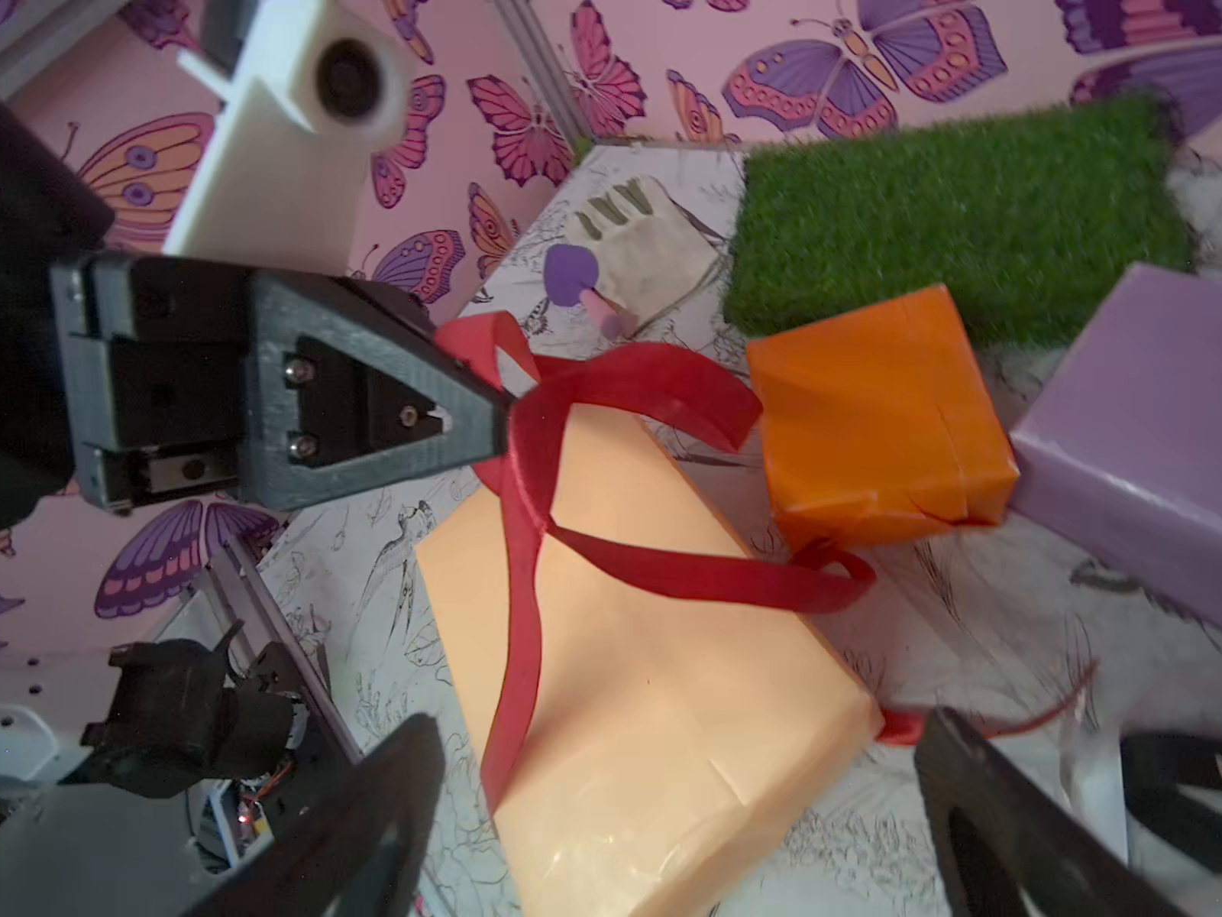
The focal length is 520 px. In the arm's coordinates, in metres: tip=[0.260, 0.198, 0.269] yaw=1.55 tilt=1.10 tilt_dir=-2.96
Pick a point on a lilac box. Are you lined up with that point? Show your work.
Lilac box: pixel (1216, 441)
Spot straight below the gripper: (818, 791)
Gap right in the picture ≈ 0.198 m
Gap up in the picture ≈ 0.128 m
Picture right, in the arm's axes = (cos(yaw), sin(yaw)) = (cos(1.55), sin(1.55)) = (0.021, 1.000)
Picture up, in the arm's axes = (-sin(yaw), cos(yaw)) = (-1.000, 0.021)
Move = gap right × picture right + gap up × picture up = 0.198 × (0.021, 1.000) + 0.128 × (-1.000, 0.021) = (-0.124, 0.201) m
Goal = tip + move = (0.260, 0.198) + (-0.124, 0.201) = (0.136, 0.399) m
Length of the move = √((-0.124)² + 0.201²) = 0.236 m
Lined up (within 0.02 m)? 0.236 ≥ 0.02, so no
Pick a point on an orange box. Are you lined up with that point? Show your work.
Orange box: pixel (890, 460)
Spot straight below the gripper: (818, 791)
Gap right in the picture ≈ 0.059 m
Gap up in the picture ≈ 0.152 m
Picture right, in the arm's axes = (cos(yaw), sin(yaw)) = (cos(1.55), sin(1.55)) = (0.021, 1.000)
Picture up, in the arm's axes = (-sin(yaw), cos(yaw)) = (-1.000, 0.021)
Move = gap right × picture right + gap up × picture up = 0.059 × (0.021, 1.000) + 0.152 × (-1.000, 0.021) = (-0.151, 0.062) m
Goal = tip + move = (0.260, 0.198) + (-0.151, 0.062) = (0.109, 0.260) m
Length of the move = √((-0.151)² + 0.062²) = 0.163 m
Lined up (within 0.02 m)? 0.163 ≥ 0.02, so no
